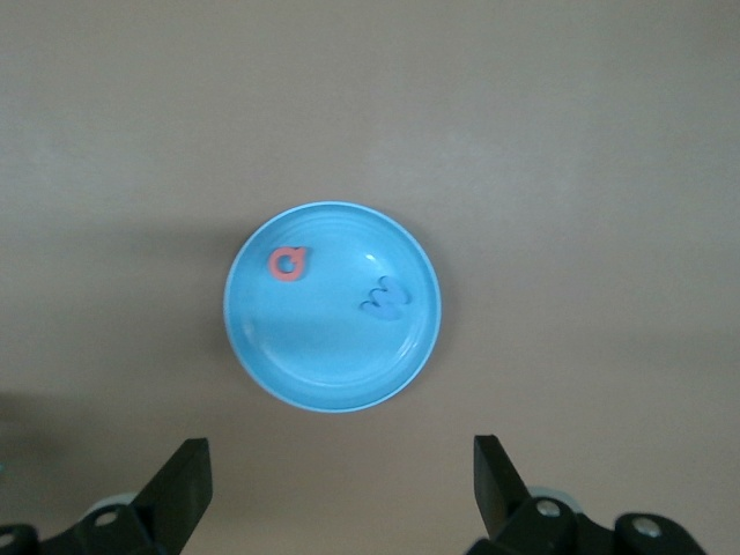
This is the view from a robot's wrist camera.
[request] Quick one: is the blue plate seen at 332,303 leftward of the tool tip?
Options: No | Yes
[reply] Yes
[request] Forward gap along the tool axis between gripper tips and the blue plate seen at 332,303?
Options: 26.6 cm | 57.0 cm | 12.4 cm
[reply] 26.6 cm
